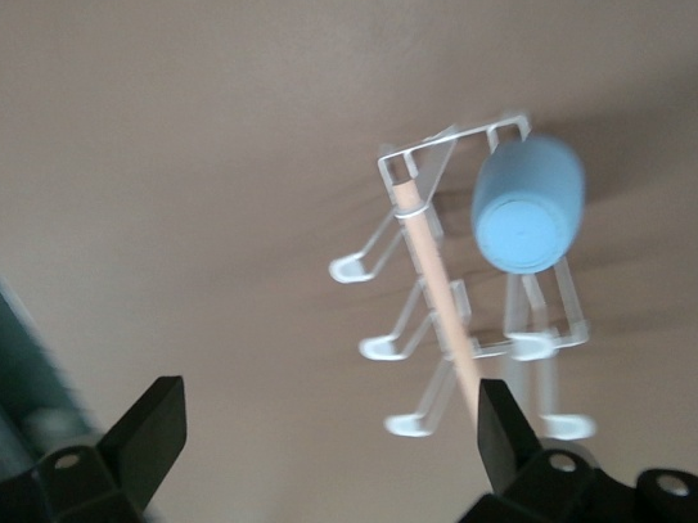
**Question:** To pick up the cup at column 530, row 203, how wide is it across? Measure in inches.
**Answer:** 2.6 in

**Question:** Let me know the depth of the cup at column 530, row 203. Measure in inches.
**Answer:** 11.1 in

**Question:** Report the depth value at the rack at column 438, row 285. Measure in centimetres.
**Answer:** 30.2 cm

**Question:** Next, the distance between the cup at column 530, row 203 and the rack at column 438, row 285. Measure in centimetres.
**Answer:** 7.2 cm

